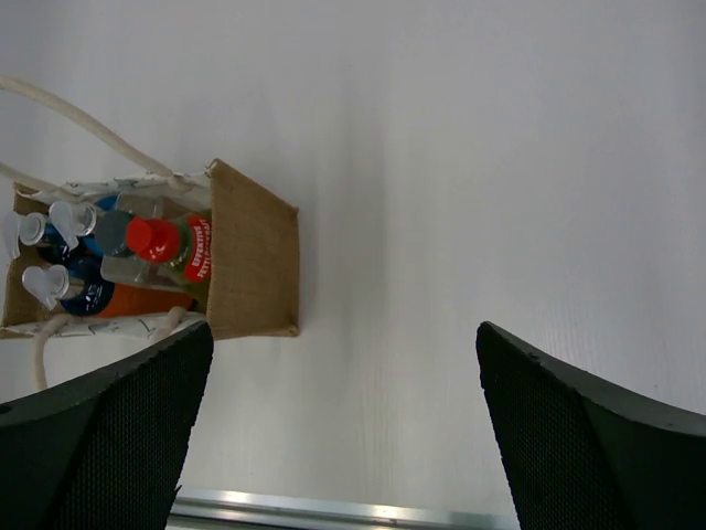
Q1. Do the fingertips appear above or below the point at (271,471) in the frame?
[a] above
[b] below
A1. a

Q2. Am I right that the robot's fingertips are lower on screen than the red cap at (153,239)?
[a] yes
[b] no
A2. a

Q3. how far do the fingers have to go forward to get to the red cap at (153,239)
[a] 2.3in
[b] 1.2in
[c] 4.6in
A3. c

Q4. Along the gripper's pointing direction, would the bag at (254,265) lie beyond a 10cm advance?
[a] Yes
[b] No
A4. a

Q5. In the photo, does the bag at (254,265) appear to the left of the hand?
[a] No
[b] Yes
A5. b

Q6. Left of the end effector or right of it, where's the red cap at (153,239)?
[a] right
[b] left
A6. b

